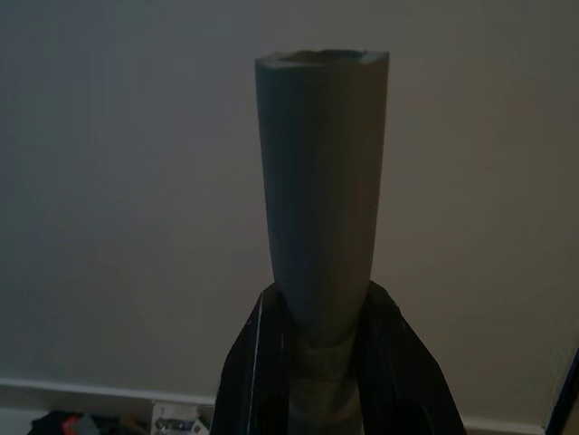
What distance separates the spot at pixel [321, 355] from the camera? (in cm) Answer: About 8.4 cm
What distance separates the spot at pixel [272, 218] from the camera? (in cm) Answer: About 7.1 cm
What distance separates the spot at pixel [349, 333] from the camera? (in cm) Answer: About 8.3 cm
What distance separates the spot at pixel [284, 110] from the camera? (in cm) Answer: About 6.0 cm
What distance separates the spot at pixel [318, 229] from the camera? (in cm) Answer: About 6.8 cm
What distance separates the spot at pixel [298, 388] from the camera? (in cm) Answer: About 8.9 cm
